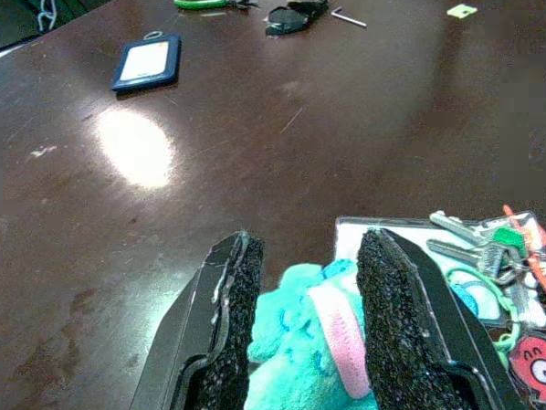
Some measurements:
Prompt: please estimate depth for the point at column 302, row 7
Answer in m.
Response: 0.421 m.

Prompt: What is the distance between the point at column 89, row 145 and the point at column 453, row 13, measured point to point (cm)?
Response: 38.3 cm.

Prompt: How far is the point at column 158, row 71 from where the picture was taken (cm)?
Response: 39.1 cm.

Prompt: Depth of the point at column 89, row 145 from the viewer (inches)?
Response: 13.6 in.

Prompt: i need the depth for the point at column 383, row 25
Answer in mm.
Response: 385 mm.

